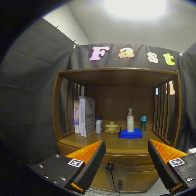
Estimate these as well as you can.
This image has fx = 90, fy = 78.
How far away does the drawer at 126,160 sit from the point where this was shot? Use m. Leave out the unit.
Answer: 0.274
Tell me: the blue cloth at 130,133 or point 178,108, which is nearer the camera?
Answer: point 178,108
What is the direct line distance between point 106,74 and the blue cloth at 130,133? Use m. Leave out the unit.
Answer: 0.397
Can you tell how far point 142,107 is from the camera? Use m. Leave out the unit.
Answer: 0.595
How far does point 117,56 lie from the point of view of this shot? Use m. Leave out the unit.
Answer: 1.092
Tell me the distance from the viewpoint to point 133,63. Use m. Leave out the unit.
Answer: 1.002
